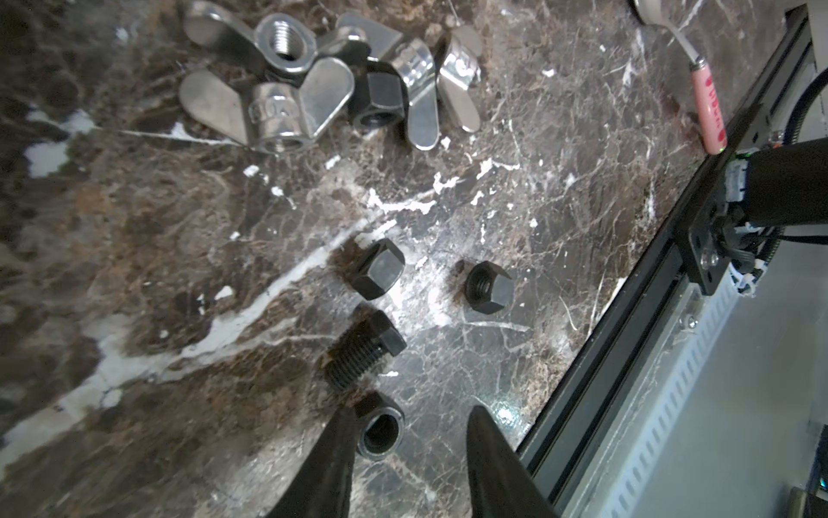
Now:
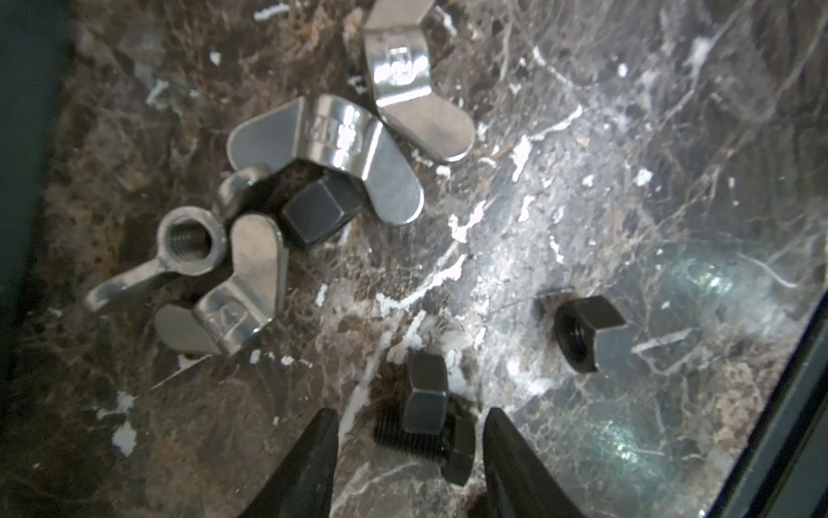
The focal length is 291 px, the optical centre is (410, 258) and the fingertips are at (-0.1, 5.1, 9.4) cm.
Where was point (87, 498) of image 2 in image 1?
out of view
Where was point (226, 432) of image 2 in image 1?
[177, 218]
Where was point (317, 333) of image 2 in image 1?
[313, 187]
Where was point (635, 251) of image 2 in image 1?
[517, 262]
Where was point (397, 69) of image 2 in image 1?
[460, 63]
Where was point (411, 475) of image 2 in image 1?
[325, 348]
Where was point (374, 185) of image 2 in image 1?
[414, 112]
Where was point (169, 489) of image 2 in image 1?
[61, 241]
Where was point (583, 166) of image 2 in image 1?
[510, 196]
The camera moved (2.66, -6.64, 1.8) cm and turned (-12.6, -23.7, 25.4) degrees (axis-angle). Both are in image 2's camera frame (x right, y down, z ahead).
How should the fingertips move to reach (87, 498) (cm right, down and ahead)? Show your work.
Same point in image 1: out of view, so can't triangulate
Estimated depth ≈ 9.9 cm
Right of the camera ≈ -11.1 cm
Down from the camera ≈ 7.7 cm
From the fingertips = (right, down, depth) − fingertips = (-11.1, 7.7, 9.9) − (-0.1, 5.1, 9.4) = (-11.0, 2.6, 0.5) cm
Between the fingers? no
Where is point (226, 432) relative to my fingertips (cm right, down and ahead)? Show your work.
Same point in image 1: (177, 218)
Lens distortion: small
Without the rotation = (177, 218) rotated by (12.6, 23.7, -25.4) degrees = (319, 230)
Disparity in y = 230 − 432 = -202 px
Pixels from centre = 230 − 258 = -28 px
Depth = (focal length × move down − pixels from centre × move ahead) ÷ disparity = (291 × (-6.64) − (-28) × 1.8) ÷ (-202) = (-1932.24 − (-50.4)) ÷ (-202) = -1881.84 ÷ (-202) = 9.3 cm
Right of the camera ≈ -5.9 cm
Down from the camera ≈ 5.2 cm
From the fingertips = (right, down, depth) − fingertips = (-5.9, 5.2, 9.3) − (-0.1, 5.1, 9.4) = (-5.8, 0.1, -0.1) cm
Between the fingers? no
